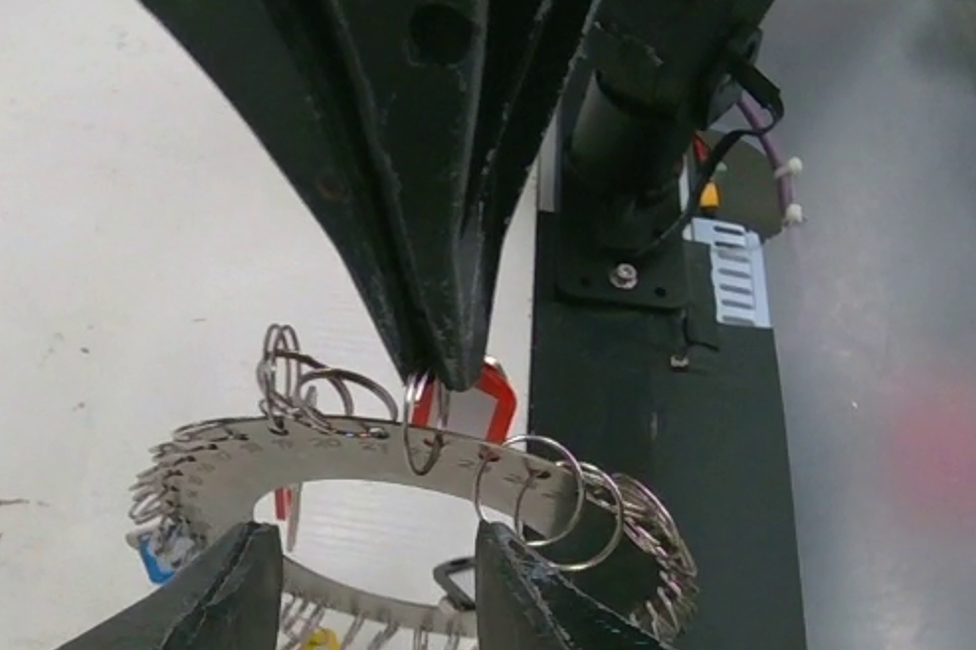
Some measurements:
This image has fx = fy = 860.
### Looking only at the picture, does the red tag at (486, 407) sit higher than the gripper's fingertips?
yes

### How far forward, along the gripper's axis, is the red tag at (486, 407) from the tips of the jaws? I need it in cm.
3.6 cm

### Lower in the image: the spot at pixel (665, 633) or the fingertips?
the spot at pixel (665, 633)

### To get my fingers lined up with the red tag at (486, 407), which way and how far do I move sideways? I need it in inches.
0.9 in to the right

